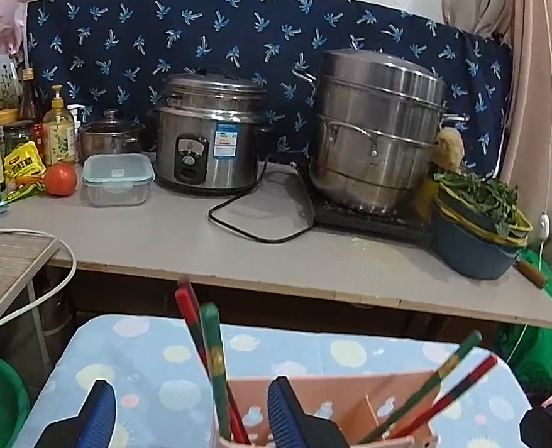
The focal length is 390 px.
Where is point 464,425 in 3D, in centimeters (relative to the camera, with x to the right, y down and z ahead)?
(26.1, 24.2, 41.1)

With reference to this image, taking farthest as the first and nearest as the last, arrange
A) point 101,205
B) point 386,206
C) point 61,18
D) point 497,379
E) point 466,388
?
point 61,18
point 386,206
point 101,205
point 497,379
point 466,388

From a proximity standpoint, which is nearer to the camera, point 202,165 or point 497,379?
point 497,379

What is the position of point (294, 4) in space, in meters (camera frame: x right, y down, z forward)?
(0.081, -0.600, 0.936)

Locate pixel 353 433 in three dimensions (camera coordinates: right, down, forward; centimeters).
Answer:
(7.3, 17.1, 28.9)

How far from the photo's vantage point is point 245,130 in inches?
32.49

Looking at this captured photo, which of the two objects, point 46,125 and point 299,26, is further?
point 299,26

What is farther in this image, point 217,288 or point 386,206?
point 386,206

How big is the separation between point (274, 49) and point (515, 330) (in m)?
0.960

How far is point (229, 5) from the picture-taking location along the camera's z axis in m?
0.927

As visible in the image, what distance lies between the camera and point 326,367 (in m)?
0.479

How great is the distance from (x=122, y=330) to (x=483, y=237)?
2.173ft

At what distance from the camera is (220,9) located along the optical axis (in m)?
0.929

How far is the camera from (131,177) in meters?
0.729

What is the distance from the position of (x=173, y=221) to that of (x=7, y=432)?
1.701ft

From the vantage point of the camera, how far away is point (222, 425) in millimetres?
205

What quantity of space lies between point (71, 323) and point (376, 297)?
62.4cm

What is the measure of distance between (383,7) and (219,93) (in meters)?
0.578

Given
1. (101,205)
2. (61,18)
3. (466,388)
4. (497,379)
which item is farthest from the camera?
(61,18)

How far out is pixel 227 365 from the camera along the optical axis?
1.490 ft

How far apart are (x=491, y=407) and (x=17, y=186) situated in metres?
0.985

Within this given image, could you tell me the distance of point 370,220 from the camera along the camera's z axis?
789 mm

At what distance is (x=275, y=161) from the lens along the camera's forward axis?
117.0 cm
